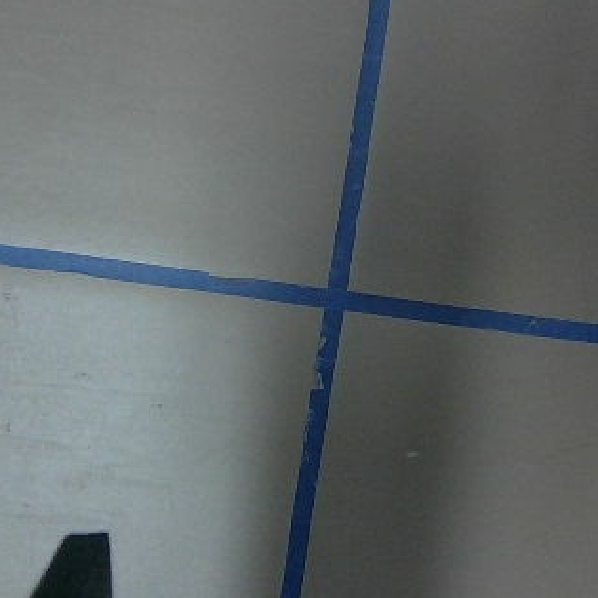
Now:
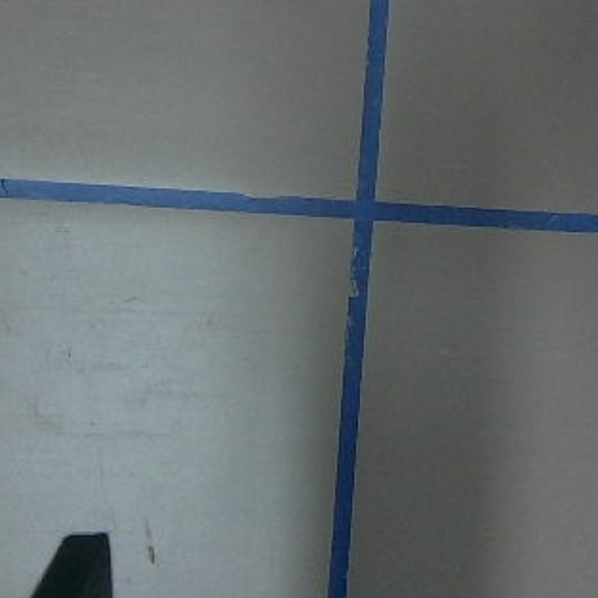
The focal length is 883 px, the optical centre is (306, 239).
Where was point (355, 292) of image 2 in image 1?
[318, 384]
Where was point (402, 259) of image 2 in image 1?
[371, 354]
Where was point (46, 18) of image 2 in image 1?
[11, 69]
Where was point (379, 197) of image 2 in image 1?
[352, 286]
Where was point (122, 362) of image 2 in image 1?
[64, 442]
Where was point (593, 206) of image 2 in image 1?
[575, 313]
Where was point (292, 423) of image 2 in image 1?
[241, 519]
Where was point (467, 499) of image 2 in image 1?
out of view
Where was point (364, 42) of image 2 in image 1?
[349, 123]
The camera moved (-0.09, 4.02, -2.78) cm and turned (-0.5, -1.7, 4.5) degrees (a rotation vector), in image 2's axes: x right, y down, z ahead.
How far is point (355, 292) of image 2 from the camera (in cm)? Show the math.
Match in image 1: (318, 384)
Lens distortion: small
Corrected for the turn = (318, 384) rotated by (0.5, 1.7, -4.5) degrees = (355, 374)
Disparity in y = 374 - 292 = 82 px
Pixels from centre = 374 - 239 = 135 px
Depth = (focal length · move down - pixels from centre · move ahead) / disparity = (883 · 4.02 - 135 · (-2.78)) / 82 = (3549.66 - (-375.3)) / 82 = 3924.96 / 82 = 47.9 cm
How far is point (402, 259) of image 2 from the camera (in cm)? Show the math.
Match in image 1: (371, 354)
Lens distortion: small
Corrected for the turn = (371, 354) rotated by (0.5, 1.7, -4.5) degrees = (406, 340)
Disparity in y = 340 - 259 = 81 px
Pixels from centre = 340 - 239 = 101 px
Depth = (focal length · move down - pixels from centre · move ahead) / disparity = (883 · 4.02 - 101 · (-2.78)) / 81 = (3549.66 - (-280.78)) / 81 = 3830.44 / 81 = 47.3 cm
